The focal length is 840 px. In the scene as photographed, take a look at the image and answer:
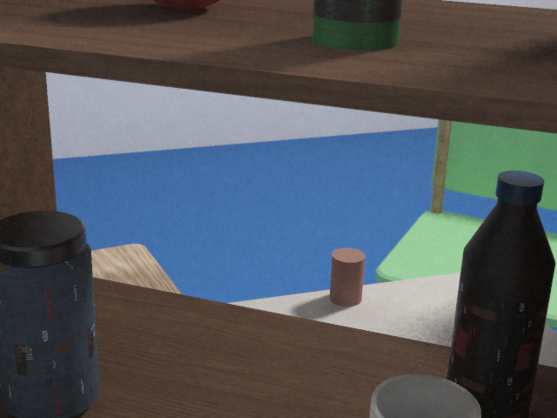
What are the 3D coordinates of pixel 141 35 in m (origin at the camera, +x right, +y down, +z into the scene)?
(-0.077, -0.097, 0.472)

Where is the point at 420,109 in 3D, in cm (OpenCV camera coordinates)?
(6.5, -4.6, 38.5)

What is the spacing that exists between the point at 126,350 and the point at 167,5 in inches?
11.88

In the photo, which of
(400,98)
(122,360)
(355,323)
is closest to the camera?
(400,98)

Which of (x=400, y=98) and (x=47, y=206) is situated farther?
(x=47, y=206)

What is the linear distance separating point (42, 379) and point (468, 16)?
1.256 feet

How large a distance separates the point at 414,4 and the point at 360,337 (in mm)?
290

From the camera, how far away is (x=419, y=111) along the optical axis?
38.6 centimetres

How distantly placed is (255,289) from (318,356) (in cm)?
199.0

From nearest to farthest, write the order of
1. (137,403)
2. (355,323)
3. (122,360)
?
1. (137,403)
2. (122,360)
3. (355,323)

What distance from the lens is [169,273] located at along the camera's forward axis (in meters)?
2.768

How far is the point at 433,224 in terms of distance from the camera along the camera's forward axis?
206.0cm

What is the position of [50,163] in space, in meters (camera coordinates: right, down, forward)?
(-0.211, -0.042, 0.779)

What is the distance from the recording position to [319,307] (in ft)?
2.636

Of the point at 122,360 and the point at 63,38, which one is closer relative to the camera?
the point at 63,38

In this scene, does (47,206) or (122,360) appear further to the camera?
(47,206)

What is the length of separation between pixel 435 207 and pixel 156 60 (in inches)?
69.18

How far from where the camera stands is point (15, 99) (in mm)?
711

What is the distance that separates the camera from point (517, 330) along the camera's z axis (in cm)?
56.9

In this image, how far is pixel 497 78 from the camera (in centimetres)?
40.4

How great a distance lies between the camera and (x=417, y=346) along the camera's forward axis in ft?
2.360

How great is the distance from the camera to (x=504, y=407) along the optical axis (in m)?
0.593

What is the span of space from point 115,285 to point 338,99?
0.463 meters
